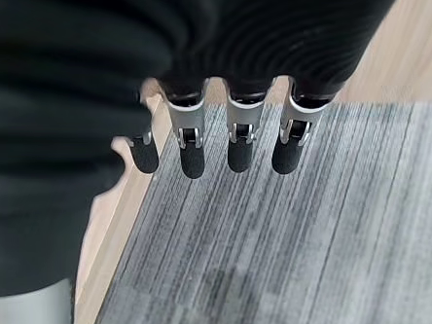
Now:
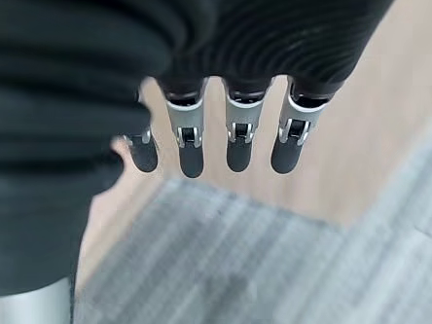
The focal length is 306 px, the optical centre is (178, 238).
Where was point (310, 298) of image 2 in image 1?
[402, 204]
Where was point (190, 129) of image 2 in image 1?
on the gripper
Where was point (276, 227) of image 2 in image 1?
[332, 135]
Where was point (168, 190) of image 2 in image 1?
hidden
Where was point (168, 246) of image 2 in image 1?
[206, 196]
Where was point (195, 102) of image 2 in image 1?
on the gripper
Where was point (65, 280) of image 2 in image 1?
on the gripper
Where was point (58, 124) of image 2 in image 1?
on the gripper
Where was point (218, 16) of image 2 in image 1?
on the gripper
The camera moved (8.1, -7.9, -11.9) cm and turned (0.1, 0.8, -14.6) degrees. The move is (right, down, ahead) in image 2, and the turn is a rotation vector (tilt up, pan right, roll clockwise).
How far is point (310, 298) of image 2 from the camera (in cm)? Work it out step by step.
In image 1: (402, 204)
Lens distortion: small
Corrected for the turn = (402, 204) rotated by (-0.1, -0.8, 14.6) degrees = (397, 261)
Parallax in x = 397 - 310 = 87 px
Pixels from centre = 397 - 178 = 219 px
Depth = (focal length · move right - pixels from centre · move ahead) / parallax = (306 · 8.1 - 219 · (-11.9)) / 87 = (2478.6 - (-2606.1)) / 87 = 5084.7 / 87 = 58.4 cm
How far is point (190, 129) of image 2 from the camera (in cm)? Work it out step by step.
In image 1: it moves with the camera, so can't triangulate
Depth by eye ≈ 14.7 cm
